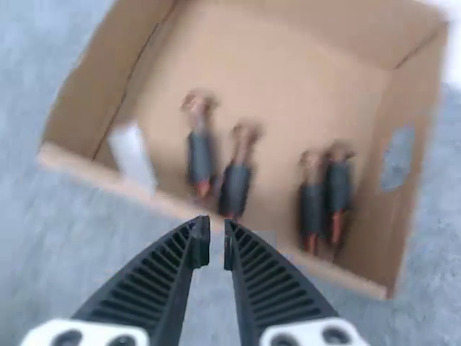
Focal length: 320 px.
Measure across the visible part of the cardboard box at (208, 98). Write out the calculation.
True span ~ 20.1 cm
Edges: (77, 63), (422, 156)
Span in pixels = sqrt((422 - 77)**2 + (156 - 63)**2) = 357 px
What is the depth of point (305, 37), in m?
0.27
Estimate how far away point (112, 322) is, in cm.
7.7
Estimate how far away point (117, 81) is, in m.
0.21
